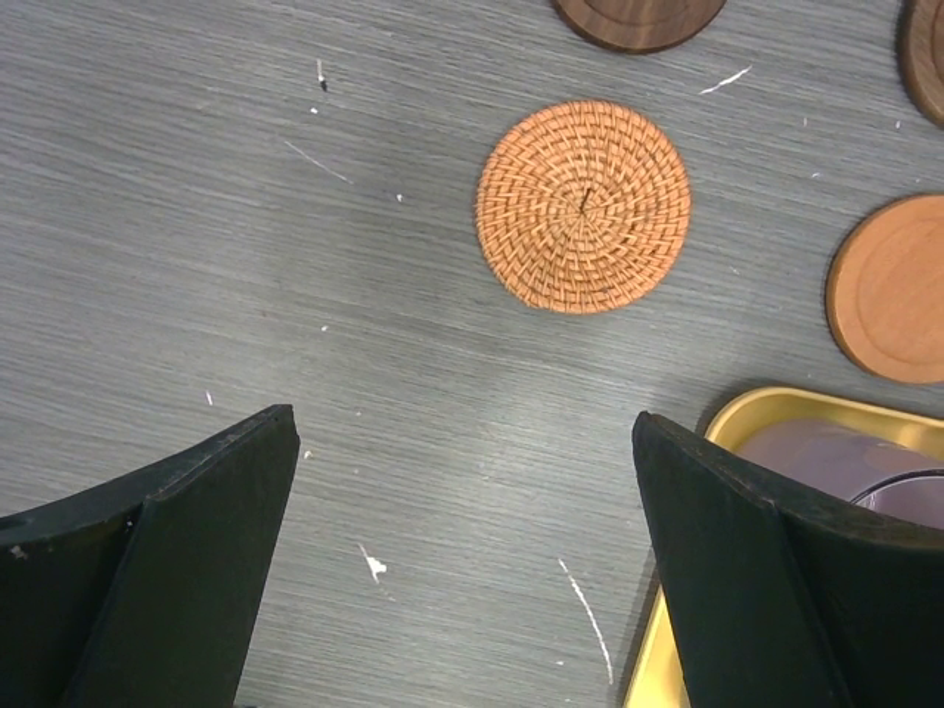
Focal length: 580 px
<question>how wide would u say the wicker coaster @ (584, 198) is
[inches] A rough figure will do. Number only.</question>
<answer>4</answer>
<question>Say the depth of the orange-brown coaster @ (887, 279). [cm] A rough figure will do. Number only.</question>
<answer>27</answer>
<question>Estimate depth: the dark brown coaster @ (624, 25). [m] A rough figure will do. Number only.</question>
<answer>0.25</answer>
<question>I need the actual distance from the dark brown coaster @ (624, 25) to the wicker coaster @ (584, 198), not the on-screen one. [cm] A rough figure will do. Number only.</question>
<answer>8</answer>
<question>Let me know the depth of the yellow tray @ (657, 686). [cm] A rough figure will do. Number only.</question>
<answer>31</answer>
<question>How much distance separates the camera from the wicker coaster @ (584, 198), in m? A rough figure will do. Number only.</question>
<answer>0.27</answer>
